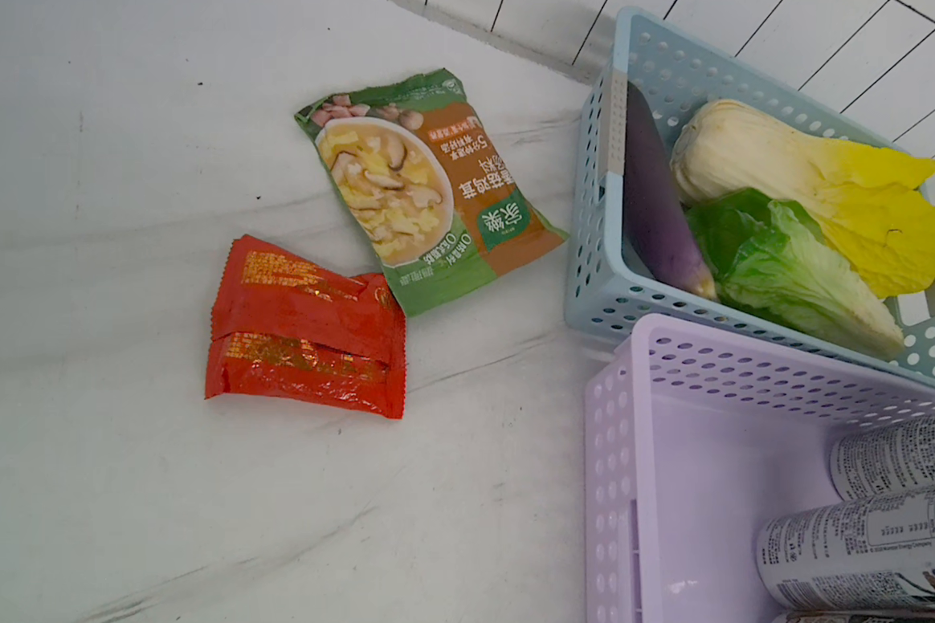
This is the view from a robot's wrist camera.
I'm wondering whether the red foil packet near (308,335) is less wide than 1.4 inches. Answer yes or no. no
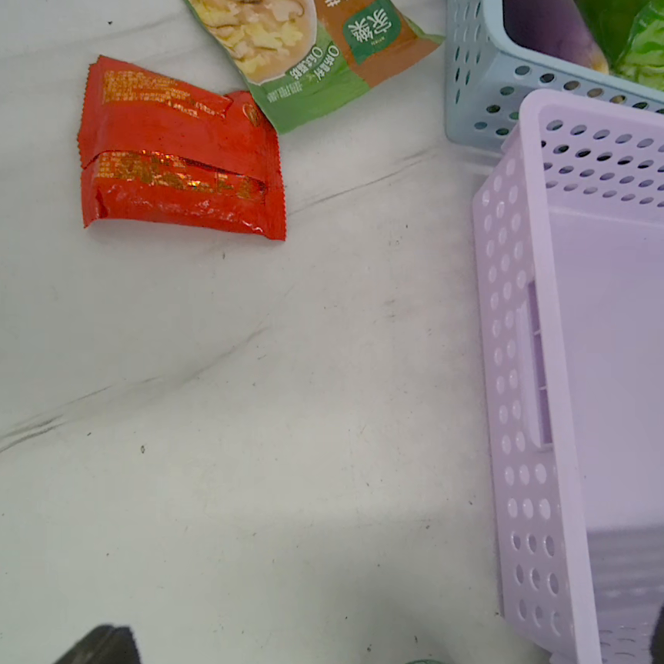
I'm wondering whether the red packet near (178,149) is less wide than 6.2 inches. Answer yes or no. yes
